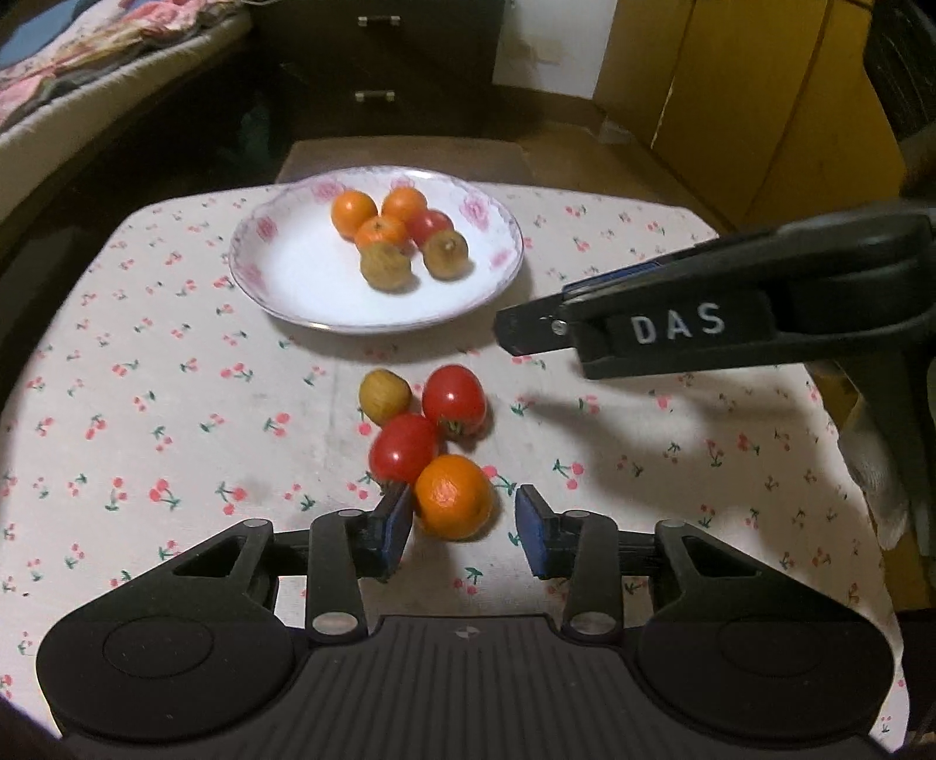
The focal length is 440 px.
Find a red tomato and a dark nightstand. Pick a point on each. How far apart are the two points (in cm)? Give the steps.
Red tomato: pixel (404, 447), depth ≈ 17.6 cm
Dark nightstand: pixel (358, 67), depth ≈ 76.9 cm
Offset across the image ≈ 79.6 cm
Depth offset = 76.9 - 17.6 = 59.3 cm
Total distance = sqrt(offset across the image^2 + depth offset^2) = sqrt(79.6^2 + 59.3^2) = 99.3 cm
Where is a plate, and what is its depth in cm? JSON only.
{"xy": [291, 262], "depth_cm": 26.1}
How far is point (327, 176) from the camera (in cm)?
29.3
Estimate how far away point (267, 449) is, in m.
0.191
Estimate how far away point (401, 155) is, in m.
0.426
